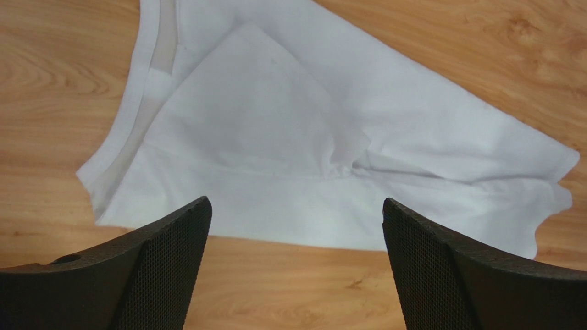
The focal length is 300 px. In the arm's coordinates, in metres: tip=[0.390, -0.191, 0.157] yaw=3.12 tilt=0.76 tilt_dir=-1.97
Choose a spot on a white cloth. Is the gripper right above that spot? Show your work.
White cloth: pixel (284, 119)
Going straight down, the gripper lands at: (245, 161)
Gap right in the picture ≈ 0.039 m
Gap up in the picture ≈ 0.040 m
Picture right, in the arm's axes = (cos(yaw), sin(yaw)) = (cos(3.12), sin(3.12)) = (-1.000, 0.022)
Picture up, in the arm's axes = (-sin(yaw), cos(yaw)) = (-0.022, -1.000)
Move = gap right * picture right + gap up * picture up = 0.039 * (-1.000, 0.022) + 0.040 * (-0.022, -1.000) = (-0.040, -0.039) m
Target = tip + move = (0.390, -0.191) + (-0.040, -0.039) = (0.350, -0.230) m
Distance to move = sqrt((-0.040)^2 + (-0.039)^2) = 0.056 m
Lined up (within 0.02 m)? 0.056 >= 0.02, so no
